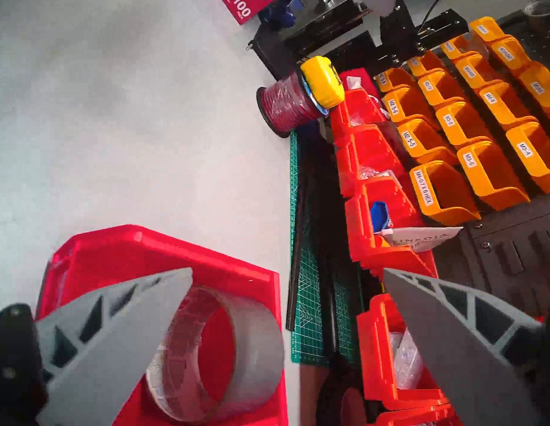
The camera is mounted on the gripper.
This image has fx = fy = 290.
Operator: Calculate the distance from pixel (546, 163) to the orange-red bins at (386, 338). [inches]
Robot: around 14.7 in
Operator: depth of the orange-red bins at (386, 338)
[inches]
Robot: around 10.4 in
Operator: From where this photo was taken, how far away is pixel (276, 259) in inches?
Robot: around 14.5 in
